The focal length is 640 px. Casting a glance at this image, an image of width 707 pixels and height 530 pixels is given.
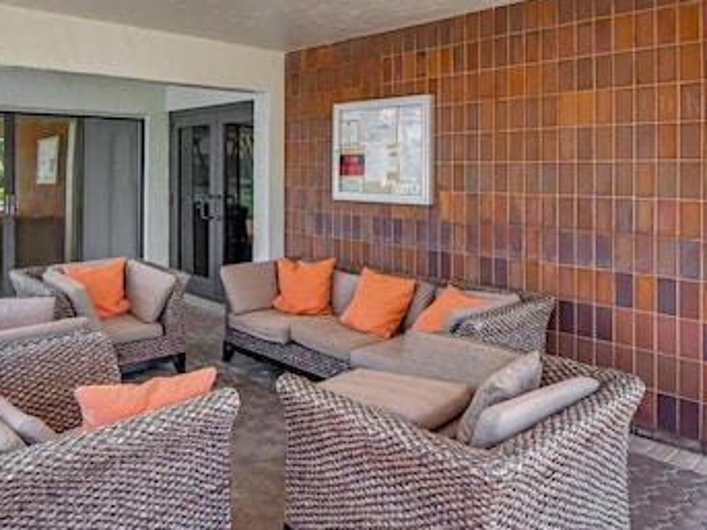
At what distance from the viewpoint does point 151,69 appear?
4452 mm

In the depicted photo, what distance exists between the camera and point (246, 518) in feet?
8.87

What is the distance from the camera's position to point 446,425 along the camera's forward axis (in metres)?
2.46

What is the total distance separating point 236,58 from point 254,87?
31 centimetres

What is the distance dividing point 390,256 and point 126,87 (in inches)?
145

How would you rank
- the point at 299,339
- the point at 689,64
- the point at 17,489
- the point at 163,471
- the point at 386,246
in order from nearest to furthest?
the point at 17,489, the point at 163,471, the point at 689,64, the point at 299,339, the point at 386,246

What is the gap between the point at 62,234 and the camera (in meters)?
6.53

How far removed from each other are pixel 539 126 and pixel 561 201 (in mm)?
470

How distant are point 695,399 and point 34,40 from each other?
4.31m

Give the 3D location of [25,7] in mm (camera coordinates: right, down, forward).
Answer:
(-2058, -1619, 3678)

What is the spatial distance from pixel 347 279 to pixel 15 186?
367 centimetres

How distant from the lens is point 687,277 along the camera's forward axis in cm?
354

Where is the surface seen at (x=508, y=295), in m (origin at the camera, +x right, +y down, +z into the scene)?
(0.88, 0.16, 3.94)

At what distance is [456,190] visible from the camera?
4495mm

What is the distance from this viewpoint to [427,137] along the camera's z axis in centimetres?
455

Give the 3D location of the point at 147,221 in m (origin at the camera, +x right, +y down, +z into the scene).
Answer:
(-2.34, -0.49, 7.02)

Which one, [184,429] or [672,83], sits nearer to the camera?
[184,429]

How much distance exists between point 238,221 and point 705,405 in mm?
4263

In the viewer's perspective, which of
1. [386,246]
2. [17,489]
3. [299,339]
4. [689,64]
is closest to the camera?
[17,489]

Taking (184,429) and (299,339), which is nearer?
(184,429)

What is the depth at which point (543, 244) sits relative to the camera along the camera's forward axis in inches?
161

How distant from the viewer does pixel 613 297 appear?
12.6 feet
